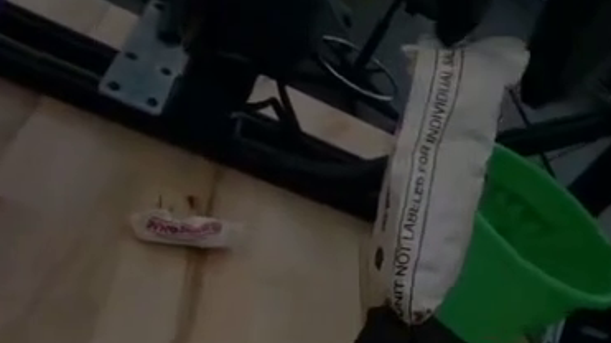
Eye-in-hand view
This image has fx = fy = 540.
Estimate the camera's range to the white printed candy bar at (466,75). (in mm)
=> Depth: 106 mm.
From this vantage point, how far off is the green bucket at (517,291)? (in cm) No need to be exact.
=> I'd say 37 cm.
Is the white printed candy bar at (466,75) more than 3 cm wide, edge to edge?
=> No
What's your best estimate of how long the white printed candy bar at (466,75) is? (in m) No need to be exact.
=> It's about 0.05 m long.
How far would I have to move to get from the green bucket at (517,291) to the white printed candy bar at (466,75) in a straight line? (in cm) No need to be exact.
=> My estimate is 28 cm.
